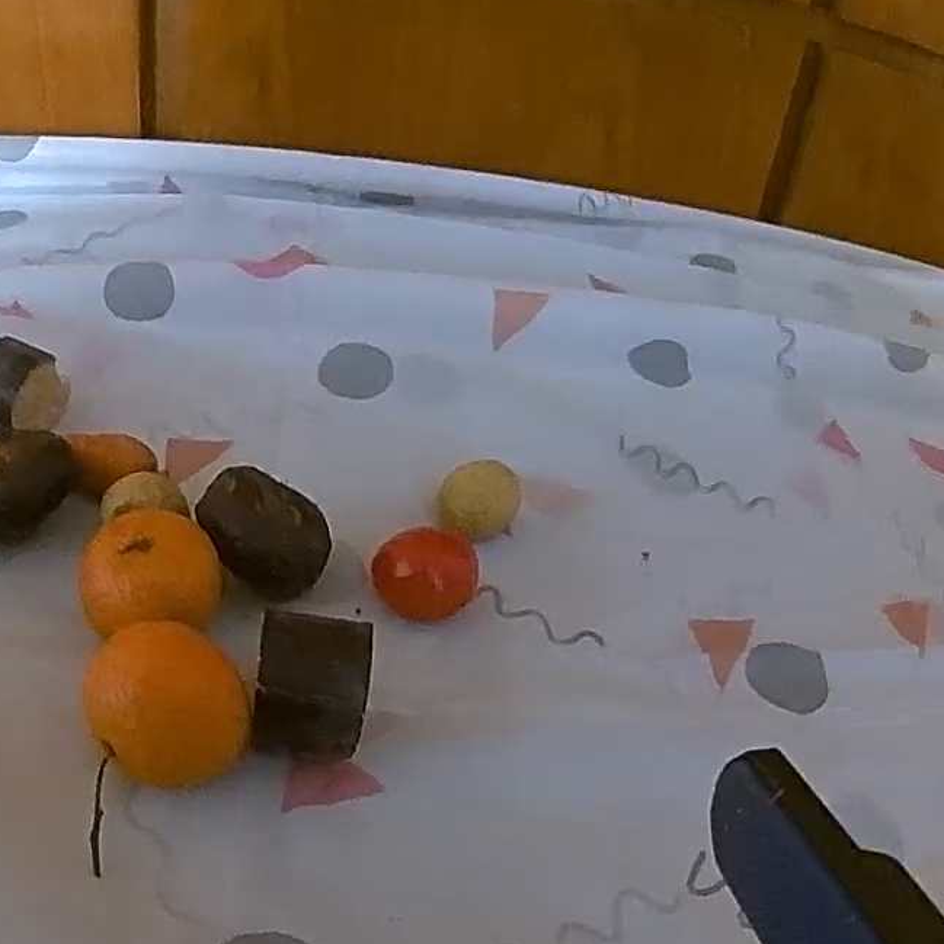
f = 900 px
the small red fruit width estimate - 30mm
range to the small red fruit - 255mm
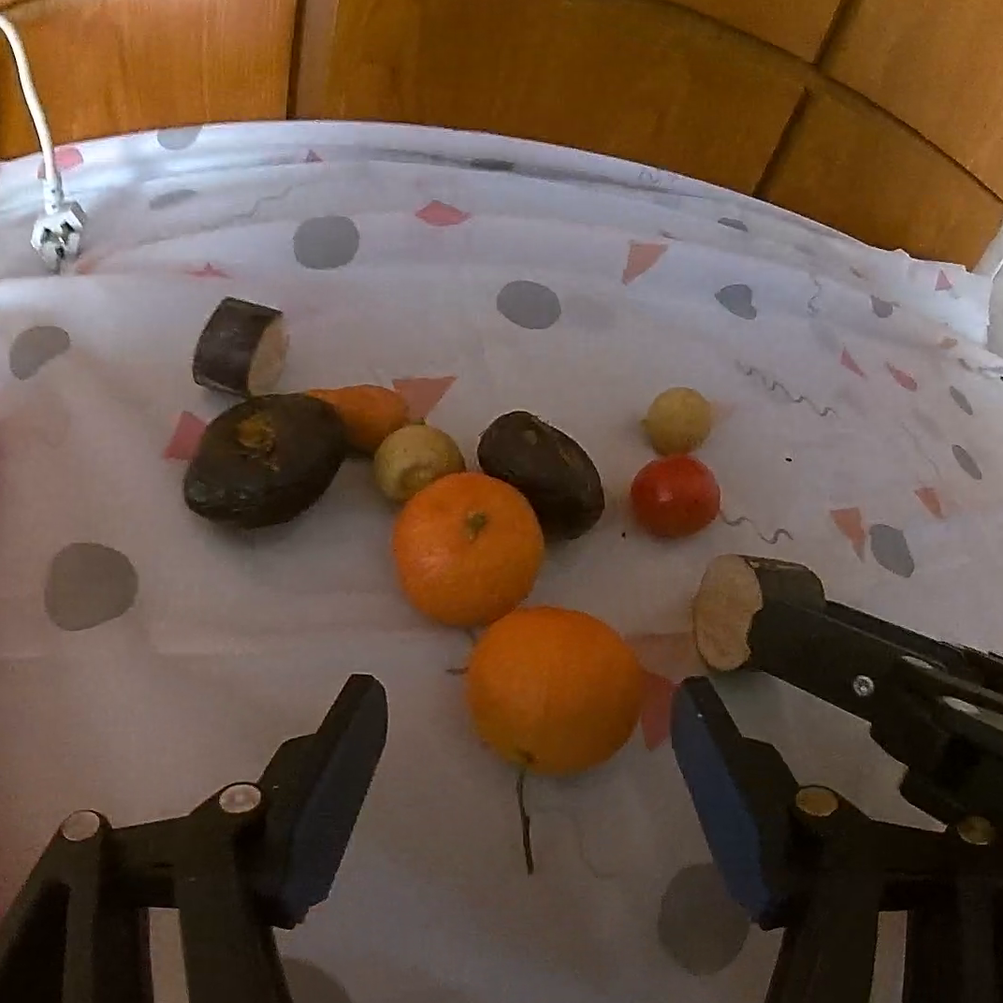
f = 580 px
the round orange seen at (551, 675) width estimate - 40mm
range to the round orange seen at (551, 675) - 118mm
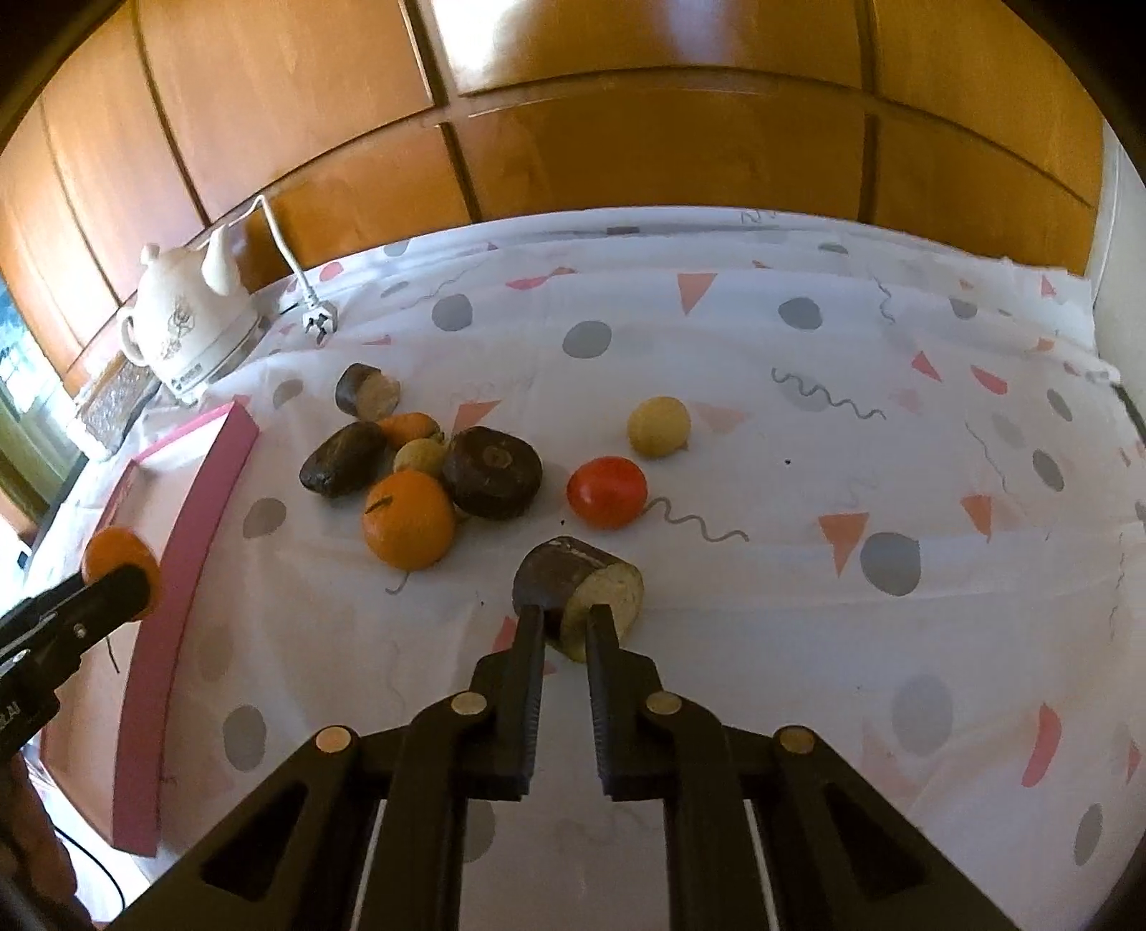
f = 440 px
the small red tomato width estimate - 31mm
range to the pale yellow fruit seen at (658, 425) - 183mm
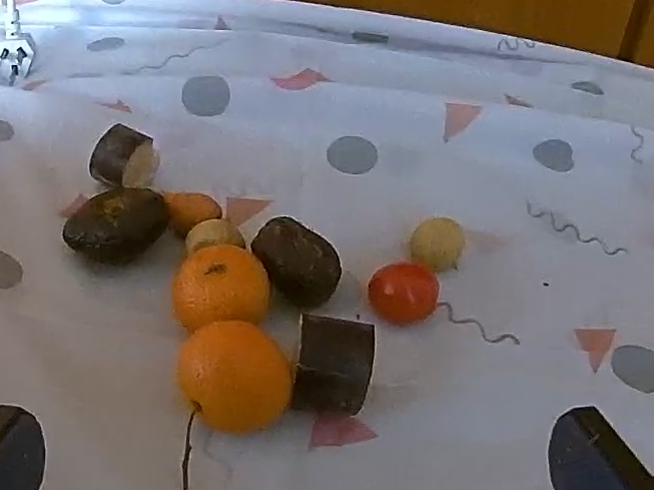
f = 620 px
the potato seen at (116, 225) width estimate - 43mm
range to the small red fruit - 261mm
